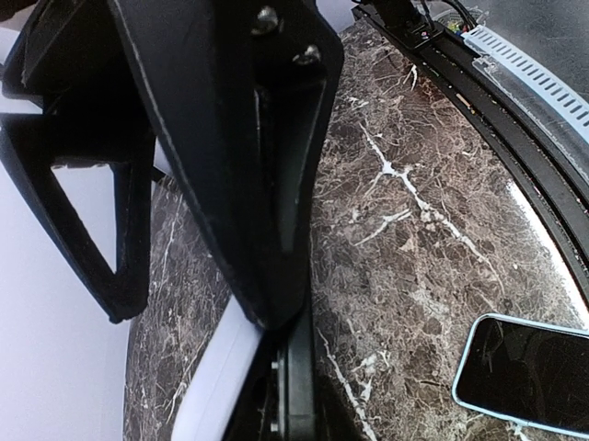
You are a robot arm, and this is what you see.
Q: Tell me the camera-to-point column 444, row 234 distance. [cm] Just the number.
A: 27
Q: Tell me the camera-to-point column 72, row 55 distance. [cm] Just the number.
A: 6
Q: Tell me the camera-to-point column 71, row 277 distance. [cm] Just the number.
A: 57
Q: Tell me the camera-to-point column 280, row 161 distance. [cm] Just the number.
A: 8
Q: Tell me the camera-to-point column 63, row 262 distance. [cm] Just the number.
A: 57
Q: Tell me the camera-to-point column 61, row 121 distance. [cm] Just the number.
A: 9
